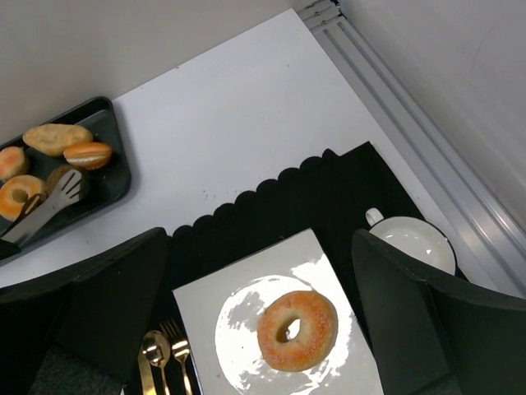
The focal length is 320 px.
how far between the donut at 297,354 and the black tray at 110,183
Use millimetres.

The direct distance between the donut at 297,354 and the black tray at 110,183 works out to 419 millimetres.

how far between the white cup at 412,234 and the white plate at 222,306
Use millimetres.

The direct distance between the white cup at 412,234 and the white plate at 222,306 works out to 259 millimetres.

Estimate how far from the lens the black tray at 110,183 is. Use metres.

Seen from the camera, the black tray at 110,183 lies at a depth of 0.560 metres.

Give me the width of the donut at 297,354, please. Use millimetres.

The donut at 297,354 is approximately 93 millimetres in width.

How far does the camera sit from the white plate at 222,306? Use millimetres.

The white plate at 222,306 is at a depth of 428 millimetres.

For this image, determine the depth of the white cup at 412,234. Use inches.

Along the camera's viewing axis, the white cup at 412,234 is 15.3 inches out.

